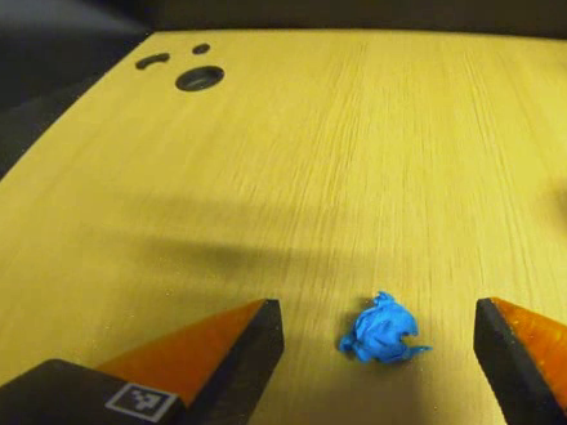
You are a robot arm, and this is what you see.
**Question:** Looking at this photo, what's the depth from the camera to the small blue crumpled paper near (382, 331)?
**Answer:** 20.3 cm

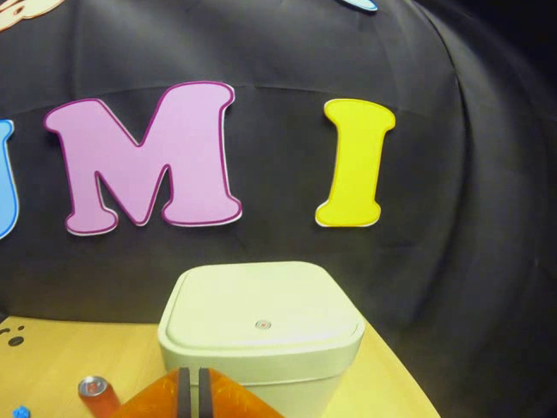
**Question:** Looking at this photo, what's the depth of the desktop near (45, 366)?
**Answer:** 36.5 cm

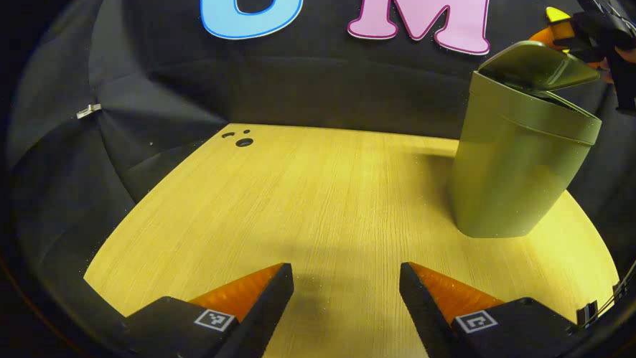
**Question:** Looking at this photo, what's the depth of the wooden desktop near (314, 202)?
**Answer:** 45.9 cm

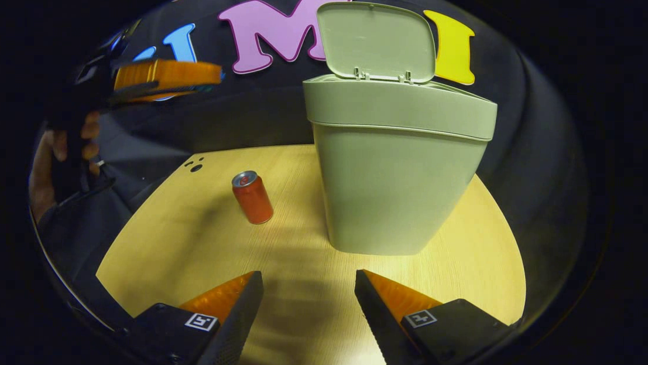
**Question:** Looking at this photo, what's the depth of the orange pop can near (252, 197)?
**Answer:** 33.5 cm

